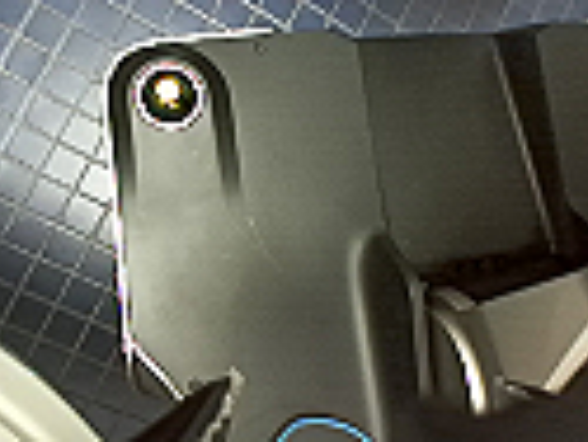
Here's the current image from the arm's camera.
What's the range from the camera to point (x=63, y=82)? 23.0 inches
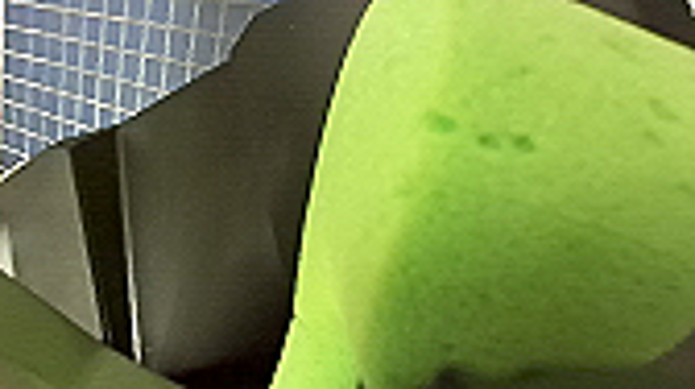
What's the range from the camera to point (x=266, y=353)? 10.7 inches
